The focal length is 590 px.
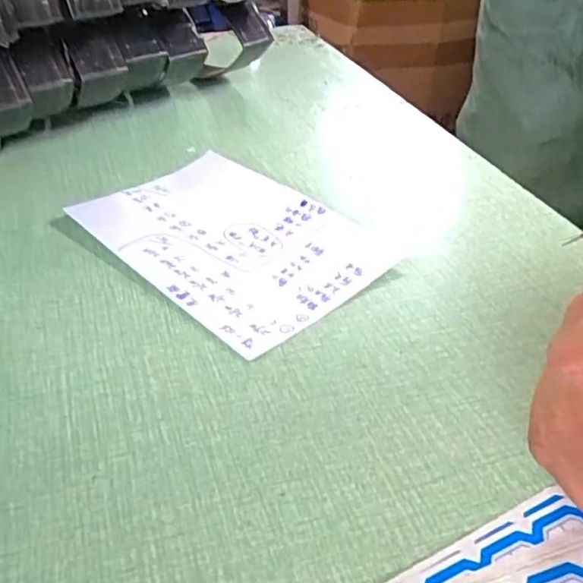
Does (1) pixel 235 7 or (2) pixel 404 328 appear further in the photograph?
(1) pixel 235 7

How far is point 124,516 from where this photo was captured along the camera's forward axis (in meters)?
0.179

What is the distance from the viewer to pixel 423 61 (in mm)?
1452

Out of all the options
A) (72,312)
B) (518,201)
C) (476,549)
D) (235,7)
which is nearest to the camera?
(476,549)

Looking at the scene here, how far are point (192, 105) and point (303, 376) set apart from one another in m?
0.302

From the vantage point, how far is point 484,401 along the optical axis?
216 mm

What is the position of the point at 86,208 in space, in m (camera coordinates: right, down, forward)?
(-0.109, -0.044, 0.314)

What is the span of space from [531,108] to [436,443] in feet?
3.597

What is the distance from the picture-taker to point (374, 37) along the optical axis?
1.385 meters

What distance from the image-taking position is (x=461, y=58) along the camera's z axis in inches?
57.59

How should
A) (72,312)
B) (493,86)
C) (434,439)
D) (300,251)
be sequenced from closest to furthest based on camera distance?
(434,439) → (72,312) → (300,251) → (493,86)

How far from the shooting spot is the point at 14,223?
1.044 ft

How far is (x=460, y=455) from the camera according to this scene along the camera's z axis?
197 mm

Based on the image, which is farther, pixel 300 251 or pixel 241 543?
pixel 300 251

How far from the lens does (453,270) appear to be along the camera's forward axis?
281 millimetres

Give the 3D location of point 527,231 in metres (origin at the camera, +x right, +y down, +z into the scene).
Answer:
(0.124, -0.031, 0.309)

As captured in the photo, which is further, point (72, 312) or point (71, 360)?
point (72, 312)

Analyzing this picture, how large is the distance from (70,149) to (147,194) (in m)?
0.096

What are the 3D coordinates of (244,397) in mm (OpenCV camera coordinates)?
(-17, 39, 217)

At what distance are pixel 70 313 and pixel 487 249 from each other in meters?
0.201

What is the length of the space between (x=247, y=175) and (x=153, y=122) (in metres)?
0.126

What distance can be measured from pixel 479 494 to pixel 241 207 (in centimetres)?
19.6

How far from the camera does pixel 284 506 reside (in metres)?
0.182
